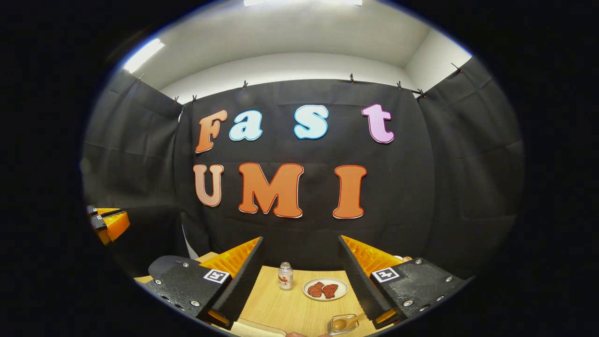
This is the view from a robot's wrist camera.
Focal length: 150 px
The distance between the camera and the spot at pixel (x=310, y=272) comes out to 629 mm.
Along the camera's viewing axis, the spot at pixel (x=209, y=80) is 1046 mm out.
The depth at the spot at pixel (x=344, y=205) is 705 mm.
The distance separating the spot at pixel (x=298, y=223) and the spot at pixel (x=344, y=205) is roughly 251 mm.
